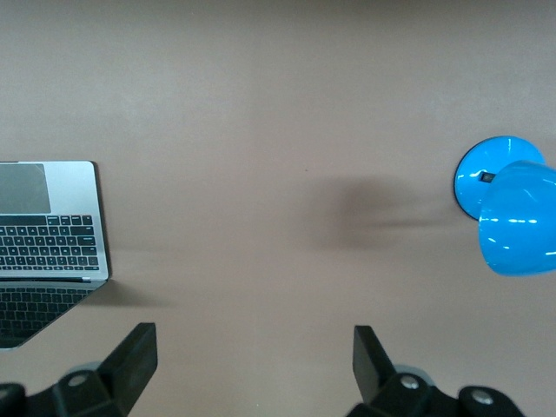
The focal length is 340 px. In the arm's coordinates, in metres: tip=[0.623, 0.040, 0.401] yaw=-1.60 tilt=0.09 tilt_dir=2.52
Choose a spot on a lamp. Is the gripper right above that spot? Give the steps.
Lamp: at (505, 184)
Where the gripper would land: (283, 198)
Offset right in the image ≈ 0.219 m
Offset up in the image ≈ 0.051 m
Image right, in the arm's axes = (cos(yaw), sin(yaw)) = (cos(-1.60), sin(-1.60)) = (-0.029, -1.000)
Image up, in the arm's axes = (-sin(yaw), cos(yaw)) = (1.000, -0.029)
Move = offset right · image right + offset up · image up = 0.219 · (-0.029, -1.000) + 0.051 · (1.000, -0.029) = (0.045, -0.220) m
New position = tip + move = (0.623, 0.040) + (0.045, -0.220) = (0.668, -0.180) m
Distance to move = √(0.045² + (-0.220)²) = 0.225 m
Lined up (within 0.02 m)? 0.225 ≥ 0.02, so no
